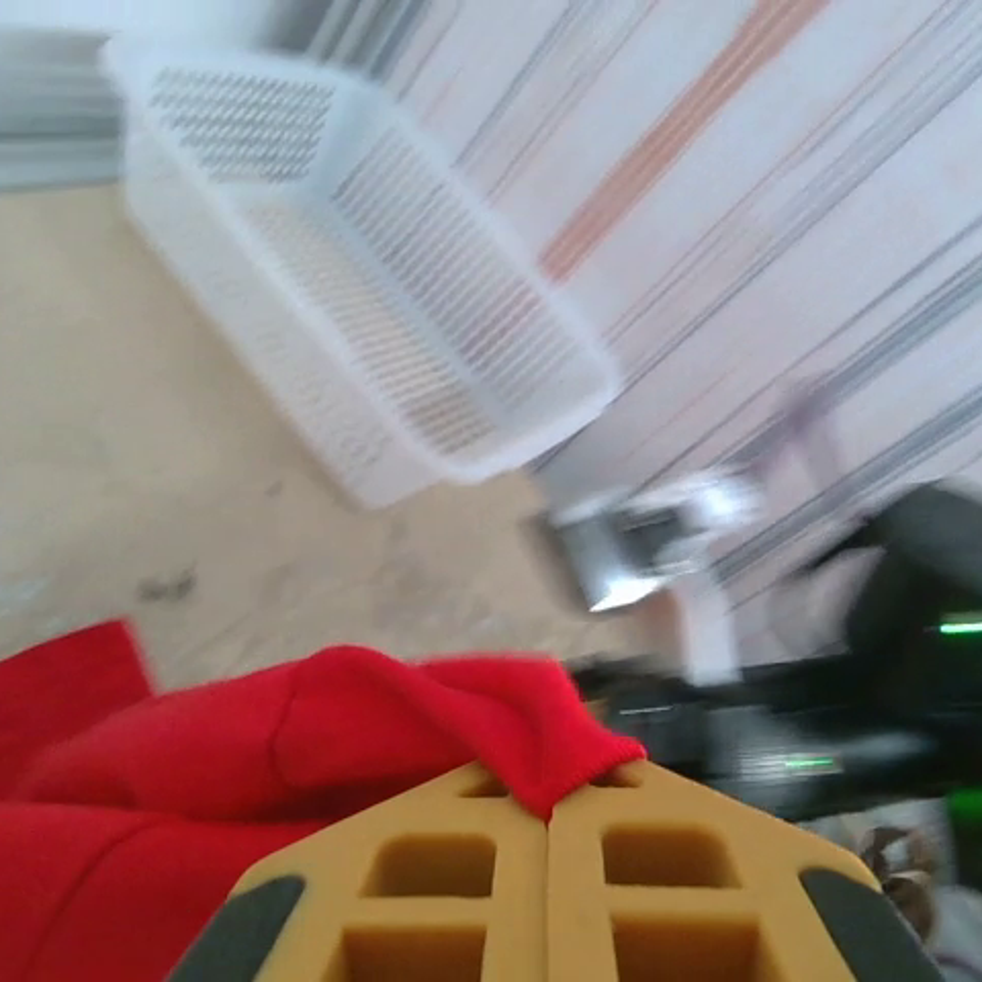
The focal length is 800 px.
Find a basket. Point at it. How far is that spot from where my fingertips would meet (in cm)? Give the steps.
Where the fingertips would meet: pixel (544, 776), depth ~ 9.4 cm
Basket: pixel (363, 281), depth ~ 67.0 cm
Ahead = object depth - fingertip depth = 67.0 - 9.4 = 57.6 cm
Right of the fingertips ~ -14.8 cm
Down from the fingertips ~ -20.6 cm
Straight-line distance = sqrt(ahead**2 + right**2 + down**2) = sqrt(57.6**2 + (-14.8)**2 + (-20.6)**2) = 62.9 cm
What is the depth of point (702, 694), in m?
0.257
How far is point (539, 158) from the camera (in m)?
0.645
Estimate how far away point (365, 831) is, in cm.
7.1
